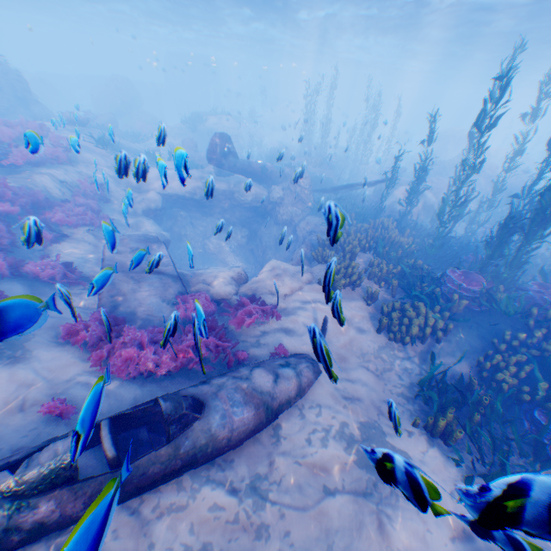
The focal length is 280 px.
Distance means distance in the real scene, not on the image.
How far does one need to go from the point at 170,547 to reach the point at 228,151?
632 inches

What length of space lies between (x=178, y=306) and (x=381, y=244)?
24.9ft

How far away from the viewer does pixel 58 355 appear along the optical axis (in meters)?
5.60

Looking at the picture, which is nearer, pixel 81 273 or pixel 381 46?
pixel 81 273

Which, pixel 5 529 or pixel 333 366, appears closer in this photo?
pixel 5 529

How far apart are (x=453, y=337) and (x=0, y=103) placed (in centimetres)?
3180

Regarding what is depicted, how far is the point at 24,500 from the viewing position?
3.13 m

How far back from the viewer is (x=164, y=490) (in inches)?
162

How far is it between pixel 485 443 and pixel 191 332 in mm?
6655

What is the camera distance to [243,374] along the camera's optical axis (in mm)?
5457

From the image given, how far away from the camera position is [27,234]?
16.1 ft

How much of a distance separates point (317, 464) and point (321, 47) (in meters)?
48.3

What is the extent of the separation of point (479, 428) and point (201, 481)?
16.4 ft

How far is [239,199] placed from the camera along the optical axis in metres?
16.6

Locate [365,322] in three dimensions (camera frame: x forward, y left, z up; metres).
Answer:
(8.11, -2.65, -1.38)

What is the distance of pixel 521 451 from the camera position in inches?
214

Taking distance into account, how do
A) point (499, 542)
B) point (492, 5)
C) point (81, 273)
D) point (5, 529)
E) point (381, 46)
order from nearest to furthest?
point (499, 542)
point (5, 529)
point (81, 273)
point (492, 5)
point (381, 46)

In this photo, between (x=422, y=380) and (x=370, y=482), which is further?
(x=422, y=380)

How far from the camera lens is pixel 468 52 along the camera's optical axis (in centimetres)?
3028

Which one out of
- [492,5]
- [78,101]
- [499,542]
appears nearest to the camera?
[499,542]

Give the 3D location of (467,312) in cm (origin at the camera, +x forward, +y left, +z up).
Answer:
(808, -564, -107)

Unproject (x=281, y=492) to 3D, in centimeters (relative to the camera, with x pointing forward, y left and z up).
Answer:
(443, -9, -348)

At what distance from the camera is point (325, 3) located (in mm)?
22547
